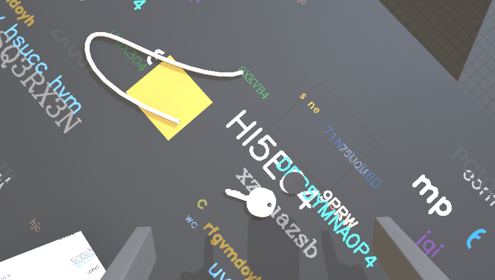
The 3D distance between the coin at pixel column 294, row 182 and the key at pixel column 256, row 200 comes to 3.7 centimetres.
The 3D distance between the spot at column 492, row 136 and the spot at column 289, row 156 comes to 19.1 centimetres.
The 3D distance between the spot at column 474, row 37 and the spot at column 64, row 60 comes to 132.2 centimetres.
